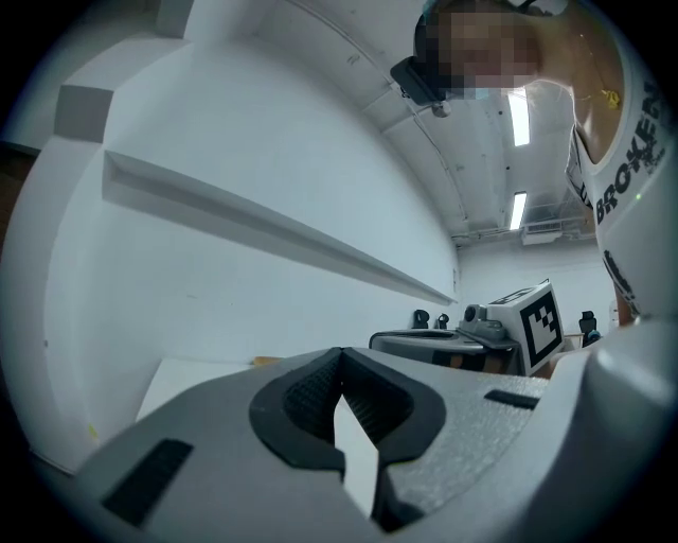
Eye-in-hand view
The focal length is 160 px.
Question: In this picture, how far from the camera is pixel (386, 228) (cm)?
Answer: Roughly 137.5 cm

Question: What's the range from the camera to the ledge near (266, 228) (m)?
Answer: Roughly 0.829 m

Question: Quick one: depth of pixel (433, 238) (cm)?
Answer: Roughly 246.3 cm

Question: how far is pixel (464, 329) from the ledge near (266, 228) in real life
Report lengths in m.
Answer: Roughly 0.925 m

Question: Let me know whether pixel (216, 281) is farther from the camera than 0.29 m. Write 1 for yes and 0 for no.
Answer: 1

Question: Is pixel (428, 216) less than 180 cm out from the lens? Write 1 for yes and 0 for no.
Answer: 0

